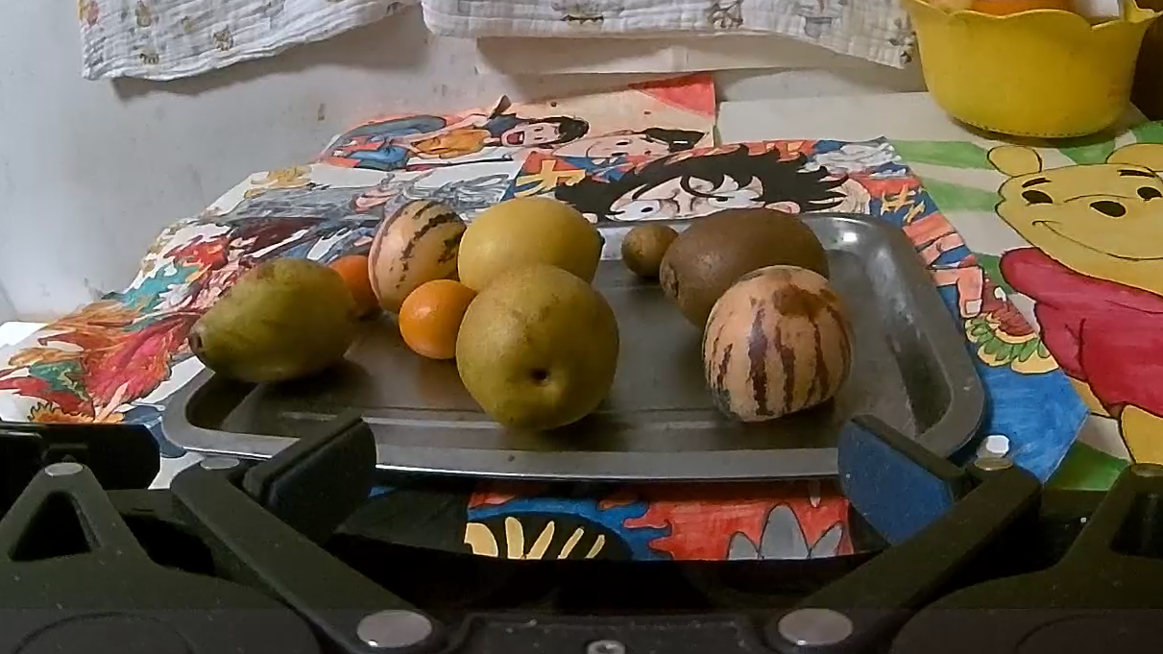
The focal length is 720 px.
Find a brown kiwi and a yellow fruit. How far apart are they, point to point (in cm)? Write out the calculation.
Brown kiwi: pixel (734, 243), depth ≈ 26.4 cm
Yellow fruit: pixel (520, 230), depth ≈ 30.0 cm
Difference across the image ≈ 8.3 cm
Depth difference = 30.0 - 26.4 = 3.6 cm
Total distance = sqrt(difference across the image^2 + depth difference^2) = sqrt(8.3^2 + 3.6^2) = 9.0 cm
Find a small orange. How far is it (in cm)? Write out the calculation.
Position in the image: (430, 317)
Opposite edges: (420, 354), (445, 279)
Apparent size = sqrt((445 - 420)^2 + (354 - 279)^2) = 79 px
Real size ≈ 3.2 cm
Depth = focal length * real size / apparent size = 720 * 3.2 / 79 = 29.2 cm
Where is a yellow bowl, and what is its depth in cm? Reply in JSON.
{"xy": [1028, 74], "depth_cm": 41.1}
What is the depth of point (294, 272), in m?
0.28
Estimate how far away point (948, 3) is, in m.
0.49
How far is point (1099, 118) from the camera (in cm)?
41.4
